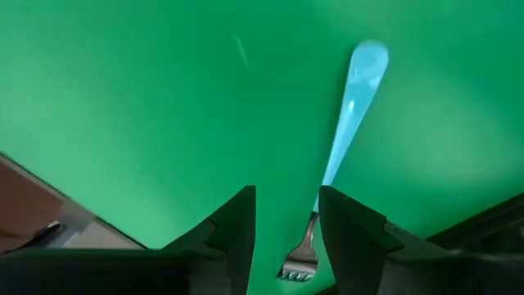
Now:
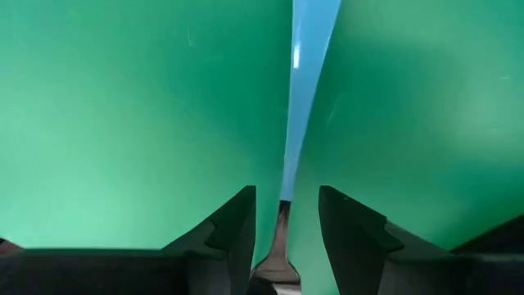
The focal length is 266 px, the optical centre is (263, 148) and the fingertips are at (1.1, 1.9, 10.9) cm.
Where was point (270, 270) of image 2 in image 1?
[299, 253]
